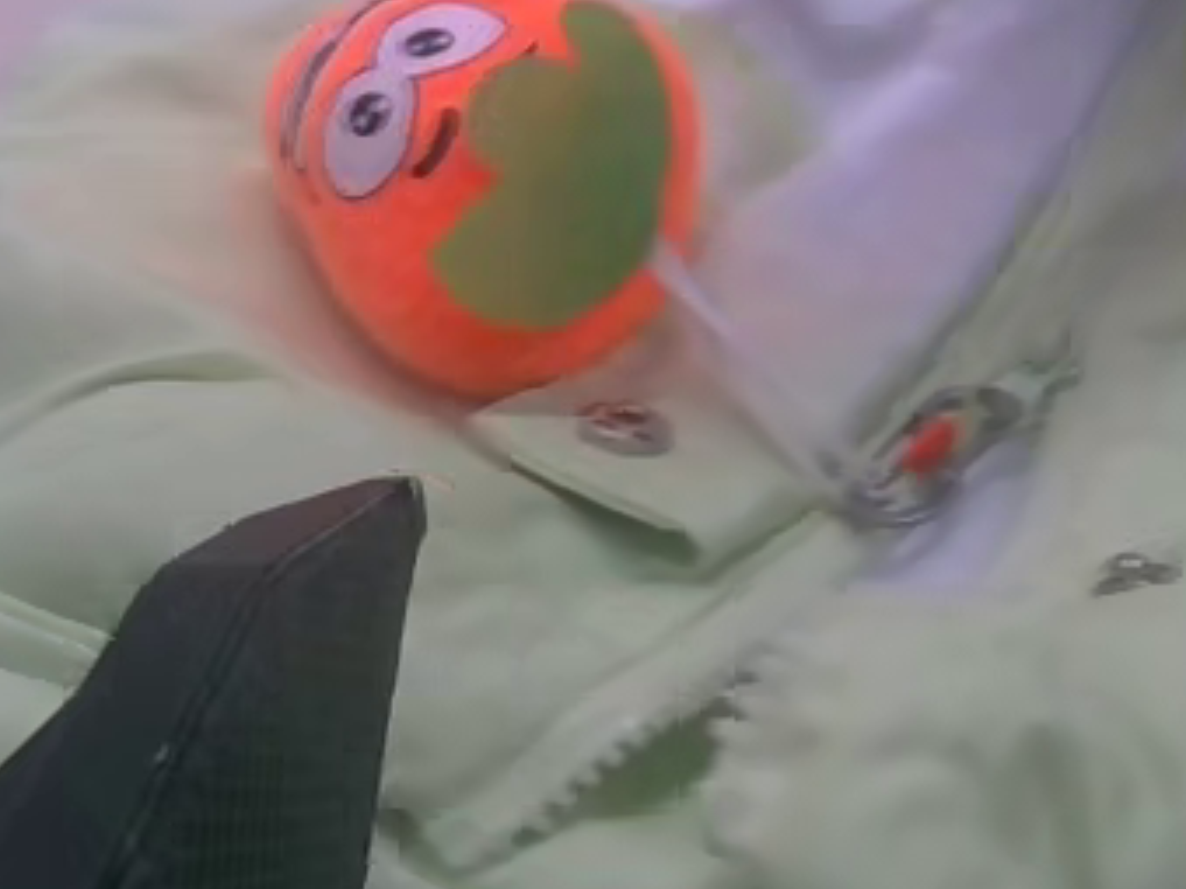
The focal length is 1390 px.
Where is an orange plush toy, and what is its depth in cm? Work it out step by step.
Pixel: (481, 134)
Opposite edges: (309, 251), (695, 97)
Size in the image = √((695 − 309)² + (251 − 97)²) = 416 px
Real size ≈ 6.1 cm
Depth = focal length × real size ÷ size in the image = 1390 × 6.1 ÷ 416 = 20.4 cm
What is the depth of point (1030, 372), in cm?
19.2
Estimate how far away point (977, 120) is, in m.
0.220
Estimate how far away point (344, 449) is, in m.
0.175
